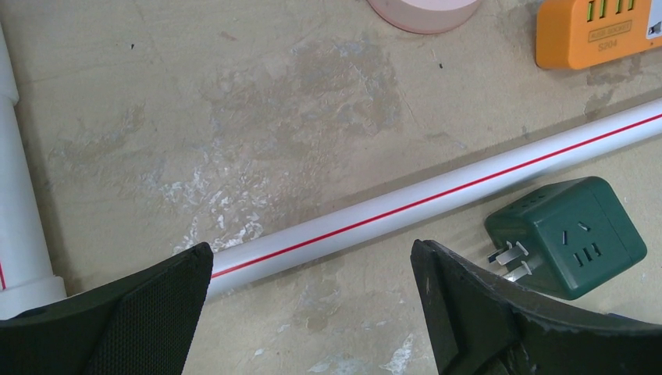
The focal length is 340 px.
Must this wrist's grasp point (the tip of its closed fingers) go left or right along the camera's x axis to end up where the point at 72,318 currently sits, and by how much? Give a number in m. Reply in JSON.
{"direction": "left", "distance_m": 0.046}

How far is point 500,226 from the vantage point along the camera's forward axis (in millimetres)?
223

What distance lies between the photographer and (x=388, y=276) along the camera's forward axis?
9.32 inches

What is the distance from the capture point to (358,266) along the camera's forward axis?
237 mm

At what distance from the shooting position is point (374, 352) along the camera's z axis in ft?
0.76

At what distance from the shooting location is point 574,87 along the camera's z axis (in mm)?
263

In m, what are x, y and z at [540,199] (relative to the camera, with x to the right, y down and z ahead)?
(0.127, 0.006, 0.207)

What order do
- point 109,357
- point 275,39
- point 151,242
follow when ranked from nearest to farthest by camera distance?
point 109,357 → point 151,242 → point 275,39

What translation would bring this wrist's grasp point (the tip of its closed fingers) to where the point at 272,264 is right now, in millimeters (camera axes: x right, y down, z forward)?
(-31, 22, 60)

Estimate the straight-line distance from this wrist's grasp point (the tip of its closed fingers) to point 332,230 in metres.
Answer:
0.06

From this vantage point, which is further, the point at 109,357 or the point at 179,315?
the point at 179,315

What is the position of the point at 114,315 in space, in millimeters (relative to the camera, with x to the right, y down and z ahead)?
(-51, 29, 76)

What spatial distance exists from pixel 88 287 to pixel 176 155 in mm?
106

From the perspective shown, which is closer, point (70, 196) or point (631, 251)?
point (631, 251)

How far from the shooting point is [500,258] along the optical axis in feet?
0.68

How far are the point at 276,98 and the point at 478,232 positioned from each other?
0.18 meters

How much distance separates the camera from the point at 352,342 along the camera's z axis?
23.0 centimetres

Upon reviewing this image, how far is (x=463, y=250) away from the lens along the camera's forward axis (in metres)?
0.24

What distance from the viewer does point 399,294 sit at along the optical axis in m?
0.24

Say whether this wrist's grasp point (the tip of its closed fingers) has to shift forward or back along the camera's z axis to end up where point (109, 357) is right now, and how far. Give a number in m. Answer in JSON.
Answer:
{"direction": "back", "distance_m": 0.074}

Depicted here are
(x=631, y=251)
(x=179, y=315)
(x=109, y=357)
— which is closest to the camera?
(x=109, y=357)

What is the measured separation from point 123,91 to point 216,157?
8.5cm

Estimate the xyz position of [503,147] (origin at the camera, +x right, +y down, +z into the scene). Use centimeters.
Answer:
(12.7, -3.3, 25.3)

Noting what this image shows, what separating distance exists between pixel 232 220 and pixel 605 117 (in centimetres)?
28.0

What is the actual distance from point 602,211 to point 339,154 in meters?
0.17

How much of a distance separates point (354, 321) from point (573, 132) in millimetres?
204
